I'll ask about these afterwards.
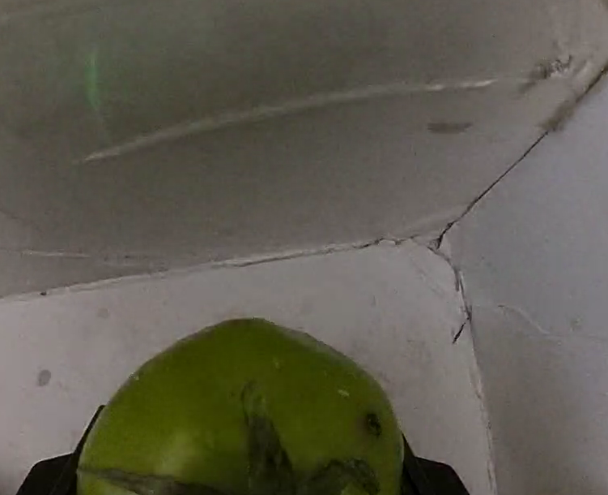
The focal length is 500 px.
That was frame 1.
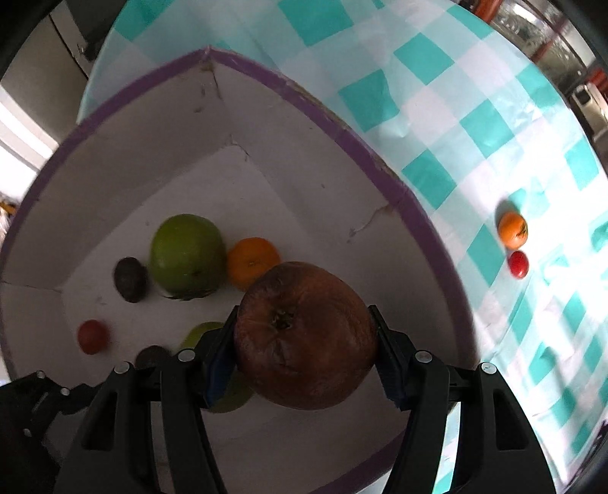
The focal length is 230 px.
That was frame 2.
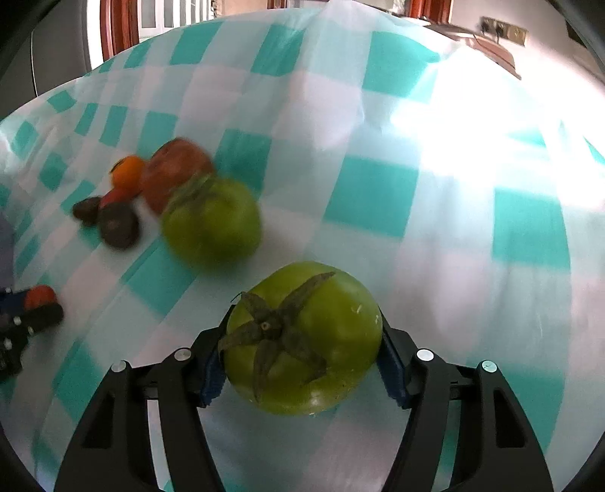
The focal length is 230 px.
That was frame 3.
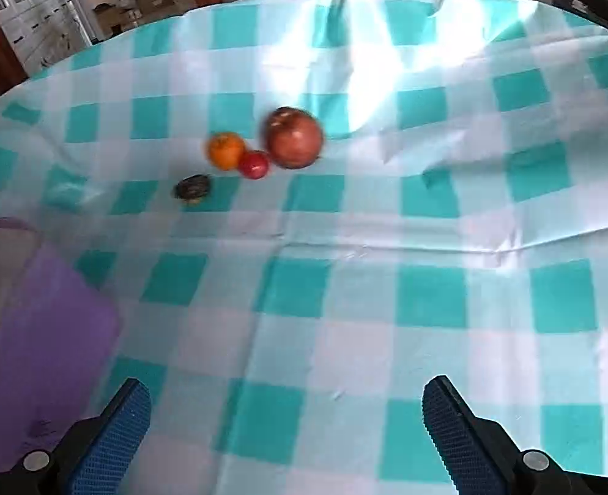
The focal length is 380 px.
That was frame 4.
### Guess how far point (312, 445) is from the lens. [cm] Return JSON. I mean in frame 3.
{"result_cm": 8.6}

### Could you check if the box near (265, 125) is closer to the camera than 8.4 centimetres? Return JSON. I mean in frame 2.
{"result": false}

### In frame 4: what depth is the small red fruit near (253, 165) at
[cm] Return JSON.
{"result_cm": 39.2}

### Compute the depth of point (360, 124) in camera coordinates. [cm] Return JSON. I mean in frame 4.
{"result_cm": 41.4}

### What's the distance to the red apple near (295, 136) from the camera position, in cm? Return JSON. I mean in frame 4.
{"result_cm": 37.5}

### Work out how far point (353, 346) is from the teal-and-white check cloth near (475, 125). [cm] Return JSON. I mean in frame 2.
{"result_cm": 28.5}

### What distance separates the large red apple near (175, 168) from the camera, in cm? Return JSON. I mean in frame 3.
{"result_cm": 14.3}

